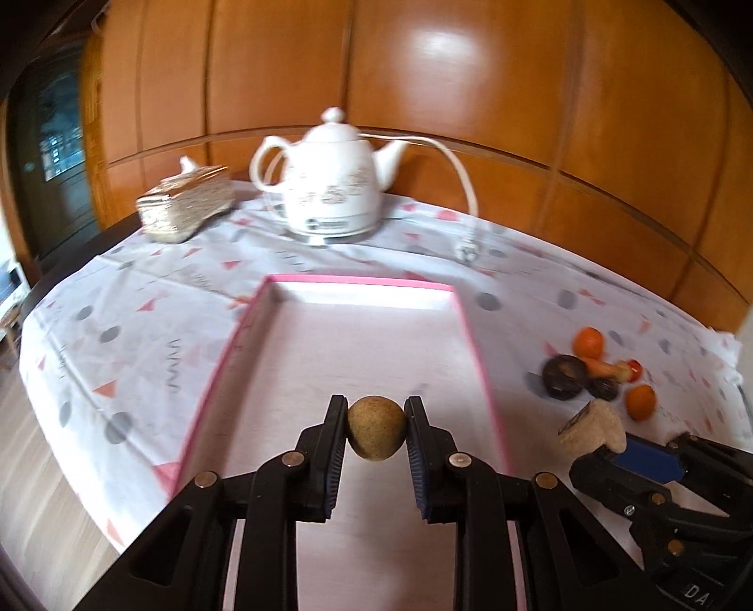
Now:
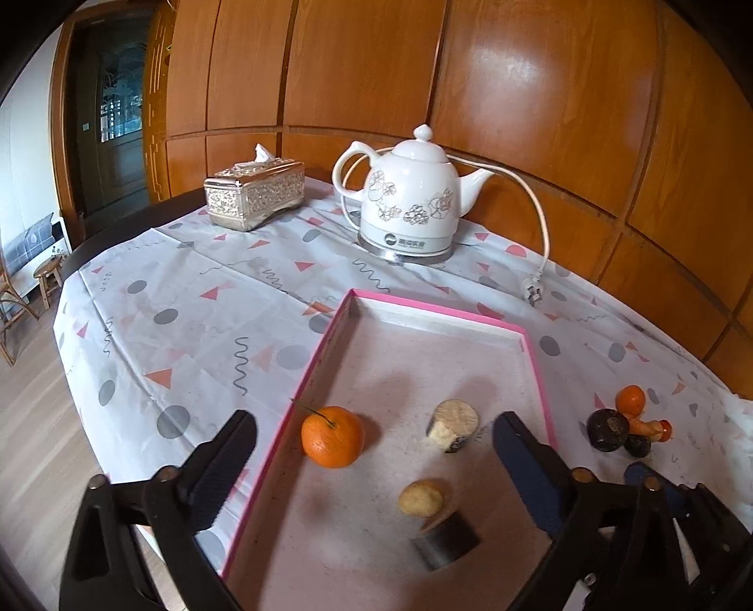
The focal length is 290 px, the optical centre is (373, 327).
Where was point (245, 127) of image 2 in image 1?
[176, 143]
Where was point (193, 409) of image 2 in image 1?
[133, 412]
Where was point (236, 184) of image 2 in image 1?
[166, 198]
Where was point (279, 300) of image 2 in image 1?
[207, 299]
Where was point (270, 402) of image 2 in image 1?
[199, 395]
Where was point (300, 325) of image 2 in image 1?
[225, 319]
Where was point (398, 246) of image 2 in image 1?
[321, 229]
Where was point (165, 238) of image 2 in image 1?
[107, 263]
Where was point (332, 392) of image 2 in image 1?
[253, 375]
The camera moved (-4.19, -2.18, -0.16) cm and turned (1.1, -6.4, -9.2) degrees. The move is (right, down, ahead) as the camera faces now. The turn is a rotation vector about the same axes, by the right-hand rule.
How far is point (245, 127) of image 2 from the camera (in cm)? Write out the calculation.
In image 1: (176, 143)
Lens distortion: too large to triangulate
Estimated depth ~ 60.4 cm
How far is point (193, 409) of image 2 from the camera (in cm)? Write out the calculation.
In image 1: (133, 412)
Lens distortion: too large to triangulate
Estimated depth ~ 18.9 cm
